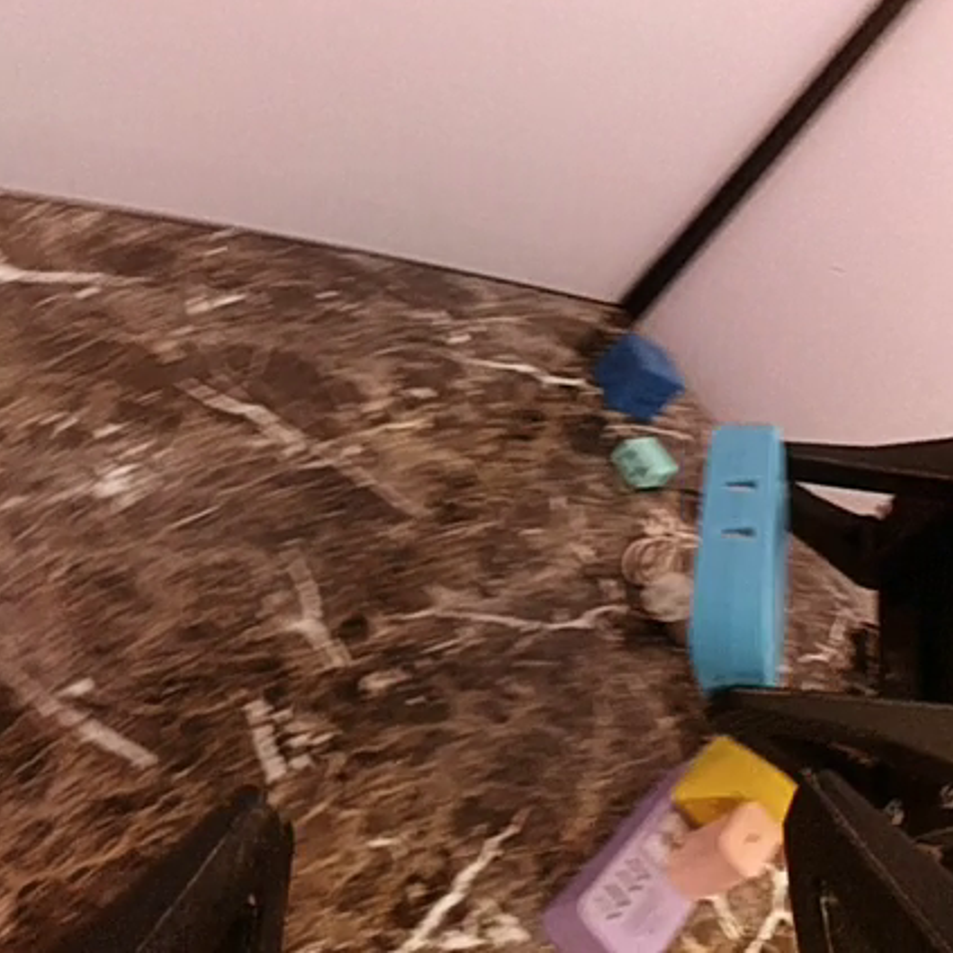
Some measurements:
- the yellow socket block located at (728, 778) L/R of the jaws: right
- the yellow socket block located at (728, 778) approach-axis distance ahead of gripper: 18.9cm
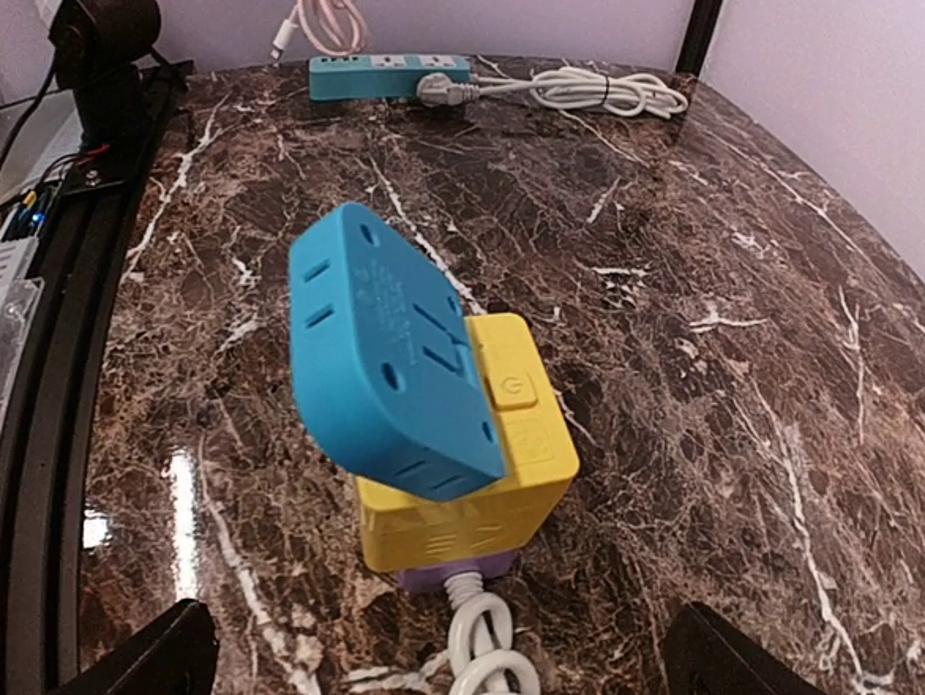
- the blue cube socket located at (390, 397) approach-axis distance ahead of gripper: 2.1cm
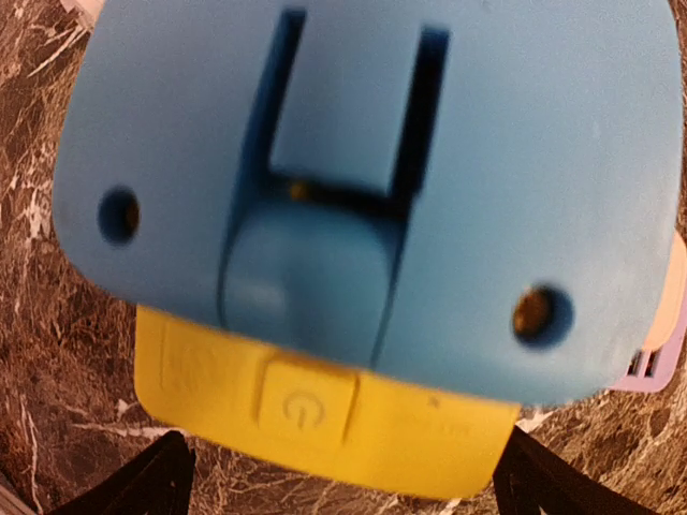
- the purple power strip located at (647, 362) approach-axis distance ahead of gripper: 1.0cm
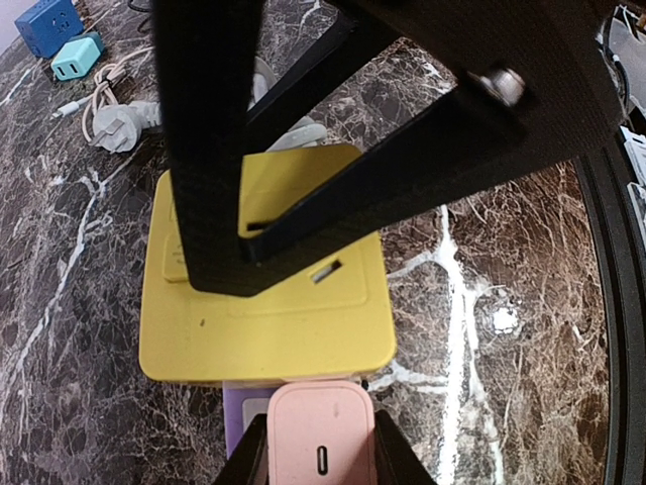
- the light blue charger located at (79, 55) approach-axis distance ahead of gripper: 22.7cm
